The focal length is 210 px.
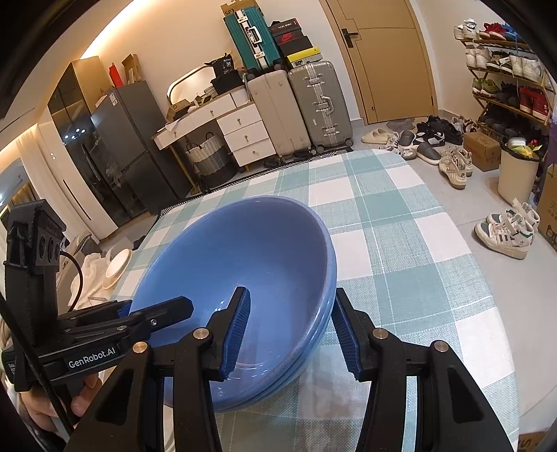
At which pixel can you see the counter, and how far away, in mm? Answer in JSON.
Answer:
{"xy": [400, 250], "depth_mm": 243}

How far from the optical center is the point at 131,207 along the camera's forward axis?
237.1 cm

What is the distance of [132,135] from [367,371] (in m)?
2.516

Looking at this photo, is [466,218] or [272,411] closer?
[272,411]

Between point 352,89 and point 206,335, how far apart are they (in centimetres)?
251.1

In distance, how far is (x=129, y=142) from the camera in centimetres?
162.5

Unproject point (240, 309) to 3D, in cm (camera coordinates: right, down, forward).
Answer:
(-2.3, 3.4, 9.9)

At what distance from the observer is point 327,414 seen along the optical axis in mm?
144

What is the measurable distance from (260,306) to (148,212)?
292.1 centimetres

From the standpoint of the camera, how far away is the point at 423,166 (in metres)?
1.176

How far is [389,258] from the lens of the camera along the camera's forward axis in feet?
0.796

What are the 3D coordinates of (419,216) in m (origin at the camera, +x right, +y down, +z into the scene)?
(0.191, -0.036, 0.270)

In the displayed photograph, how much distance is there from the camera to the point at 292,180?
48.0cm

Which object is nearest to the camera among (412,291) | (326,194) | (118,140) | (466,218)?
(412,291)

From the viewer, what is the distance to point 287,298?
0.168 metres

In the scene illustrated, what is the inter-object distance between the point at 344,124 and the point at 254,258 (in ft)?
5.951

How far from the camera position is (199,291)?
7.66 inches

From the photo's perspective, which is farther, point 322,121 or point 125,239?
point 125,239
